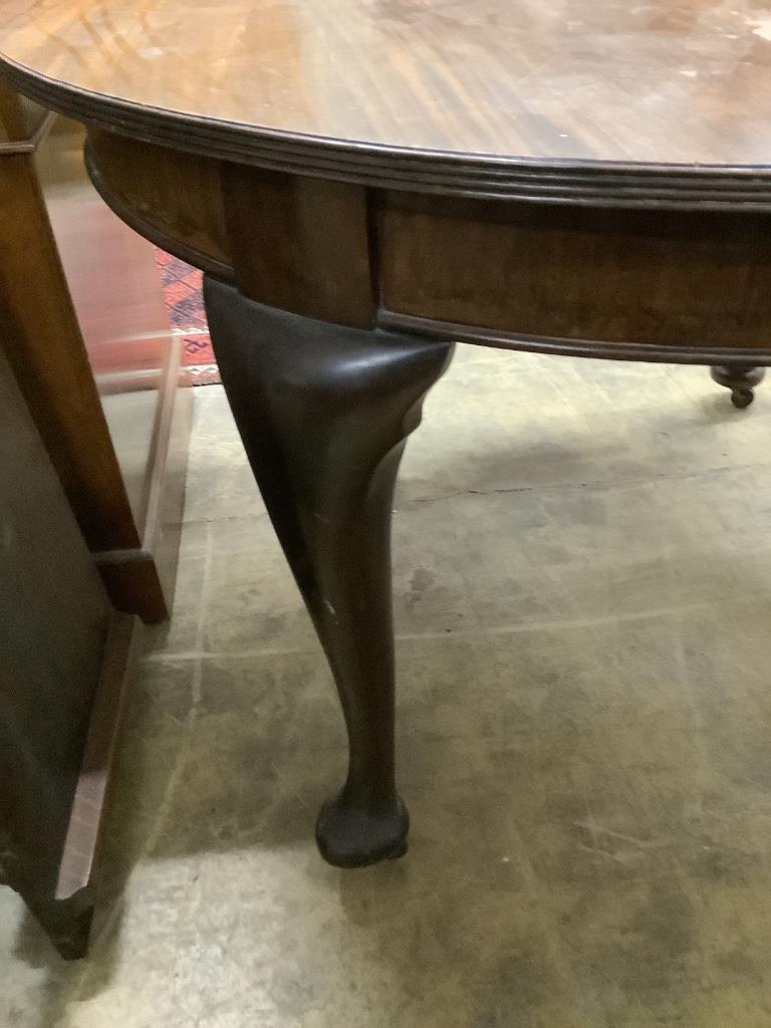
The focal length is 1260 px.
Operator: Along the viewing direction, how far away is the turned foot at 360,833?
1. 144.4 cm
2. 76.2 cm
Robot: 1
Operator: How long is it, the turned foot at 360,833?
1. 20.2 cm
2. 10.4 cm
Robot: 2
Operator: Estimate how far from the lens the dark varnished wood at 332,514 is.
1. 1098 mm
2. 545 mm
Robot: 1
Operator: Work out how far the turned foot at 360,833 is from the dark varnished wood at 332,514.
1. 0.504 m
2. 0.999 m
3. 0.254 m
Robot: 1
